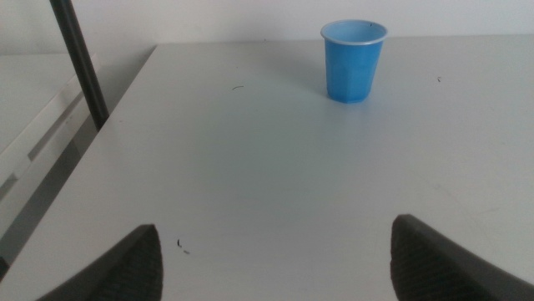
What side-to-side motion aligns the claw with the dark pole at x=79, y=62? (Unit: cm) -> 20.6 centimetres left.
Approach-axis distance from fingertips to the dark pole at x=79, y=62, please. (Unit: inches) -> 12.6 inches.
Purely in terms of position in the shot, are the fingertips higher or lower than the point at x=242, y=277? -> Higher.
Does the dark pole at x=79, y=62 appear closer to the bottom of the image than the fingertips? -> No.
